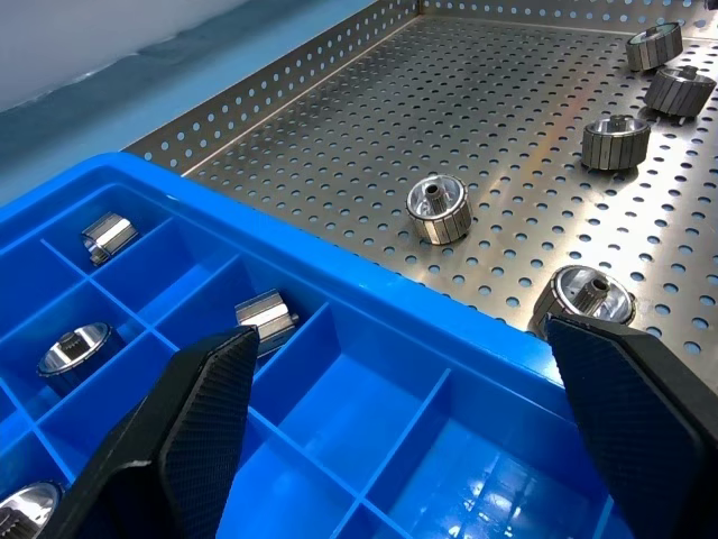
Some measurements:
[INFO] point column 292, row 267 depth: 0.176 meters
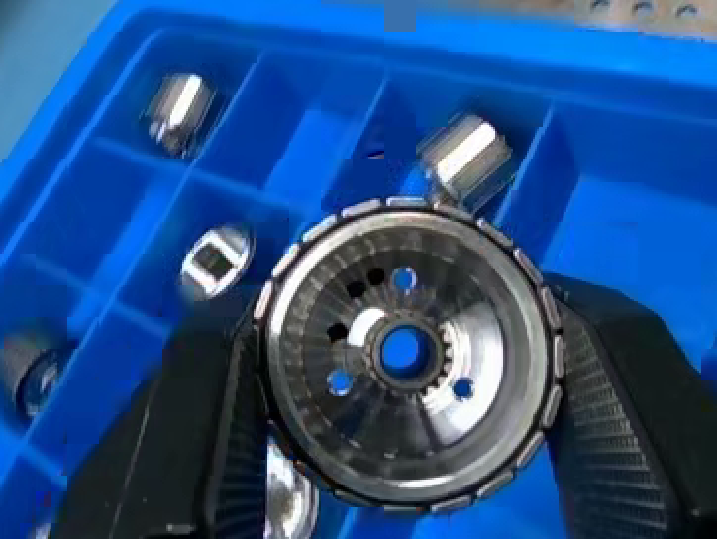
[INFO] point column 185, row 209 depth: 0.267 meters
